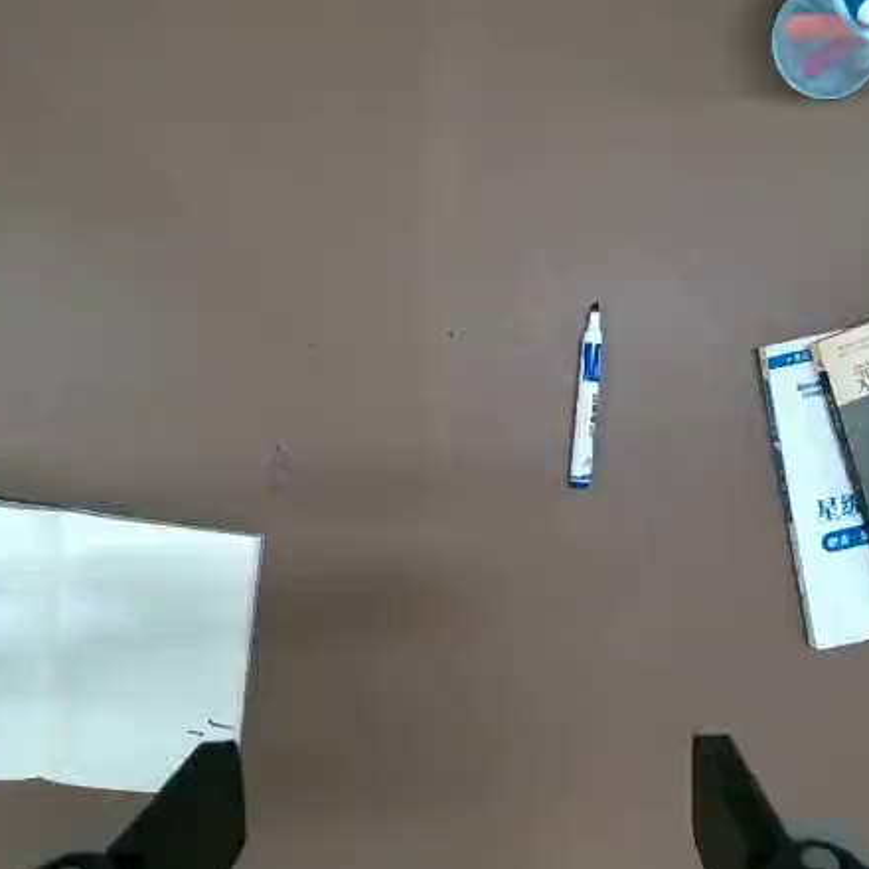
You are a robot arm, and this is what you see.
Filling the blank in 'the marker seen at column 589, row 350 is to the ___ of the page seen at column 151, row 638', which word makes it true, left or right? Answer: Right.
Where would you grab the page seen at column 151, row 638, its left or right side, to pull it out toward the nearest side edge of the image? Answer: Left.
With the camera turning rightward, would whatever is at the centre of the current view leave the shot earlier or later than the marker seen at column 589, row 350? Answer: Earlier.
